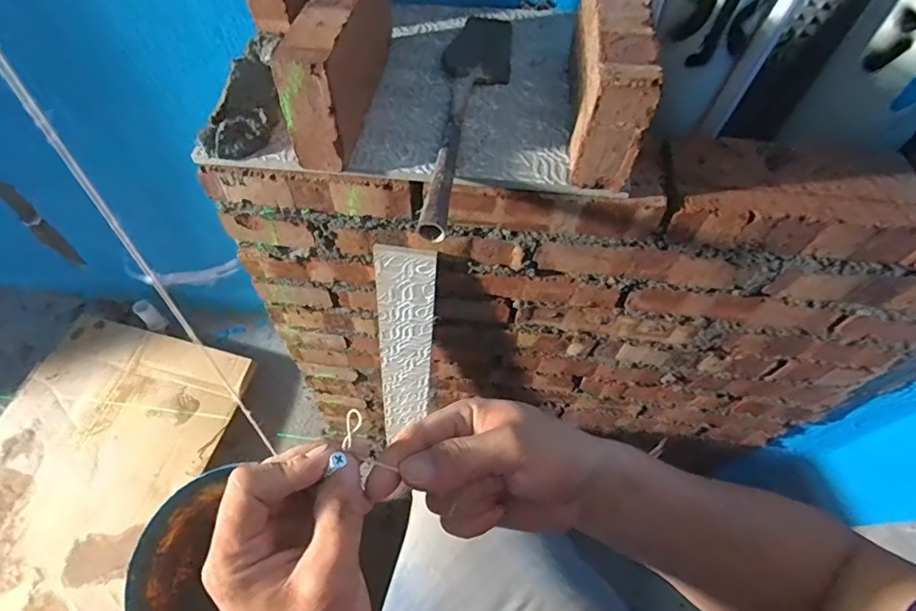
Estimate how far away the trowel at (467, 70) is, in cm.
48.6
